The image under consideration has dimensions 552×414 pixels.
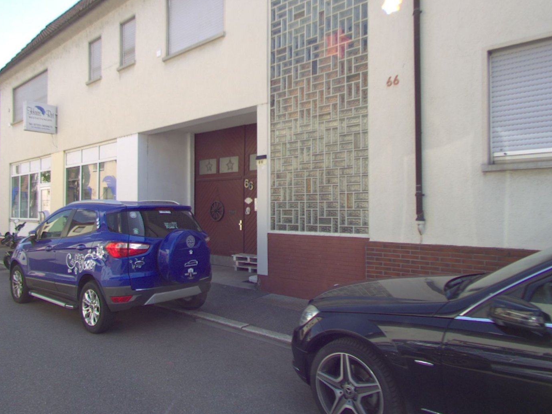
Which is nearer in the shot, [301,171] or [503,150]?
[503,150]

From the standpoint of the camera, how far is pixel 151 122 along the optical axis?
30.6 ft

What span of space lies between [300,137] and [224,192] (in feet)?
13.3

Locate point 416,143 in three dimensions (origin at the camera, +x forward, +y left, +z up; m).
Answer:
(5.47, -1.85, 0.83)

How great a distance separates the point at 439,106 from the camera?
527 centimetres

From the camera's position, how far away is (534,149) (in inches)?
189

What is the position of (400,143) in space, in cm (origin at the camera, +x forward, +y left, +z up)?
(560, -169, 85)

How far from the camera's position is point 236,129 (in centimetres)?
1011

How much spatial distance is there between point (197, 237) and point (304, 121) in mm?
2936

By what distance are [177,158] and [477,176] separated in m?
7.68

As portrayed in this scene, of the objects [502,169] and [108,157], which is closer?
[502,169]

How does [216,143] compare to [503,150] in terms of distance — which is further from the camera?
[216,143]

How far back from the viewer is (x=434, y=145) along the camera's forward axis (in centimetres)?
535

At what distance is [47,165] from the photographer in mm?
13327

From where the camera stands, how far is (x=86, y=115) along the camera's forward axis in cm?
1139

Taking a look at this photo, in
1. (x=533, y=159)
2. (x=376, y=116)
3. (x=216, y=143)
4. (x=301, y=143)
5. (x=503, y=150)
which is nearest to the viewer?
(x=533, y=159)

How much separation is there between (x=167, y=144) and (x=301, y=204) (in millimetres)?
5197

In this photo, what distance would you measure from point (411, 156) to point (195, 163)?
271 inches

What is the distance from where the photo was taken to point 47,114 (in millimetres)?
12447

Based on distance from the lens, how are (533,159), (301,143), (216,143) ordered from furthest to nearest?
(216,143) > (301,143) > (533,159)

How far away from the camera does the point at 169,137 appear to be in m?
10.5

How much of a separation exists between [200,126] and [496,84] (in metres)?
6.98

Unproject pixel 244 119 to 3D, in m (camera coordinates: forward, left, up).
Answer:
(9.48, 0.76, 2.02)
